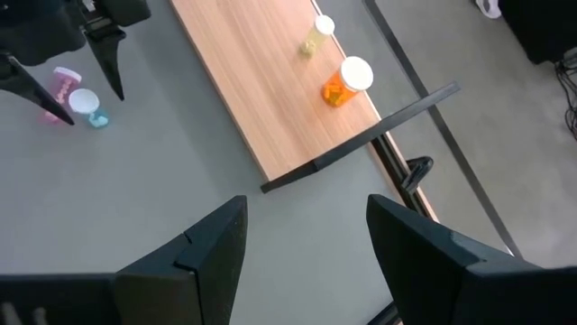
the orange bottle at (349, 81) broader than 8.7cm no
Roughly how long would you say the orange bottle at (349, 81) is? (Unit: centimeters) It's about 7.4cm long.
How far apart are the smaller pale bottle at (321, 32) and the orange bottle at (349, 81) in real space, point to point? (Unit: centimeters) Close to 7.4cm.
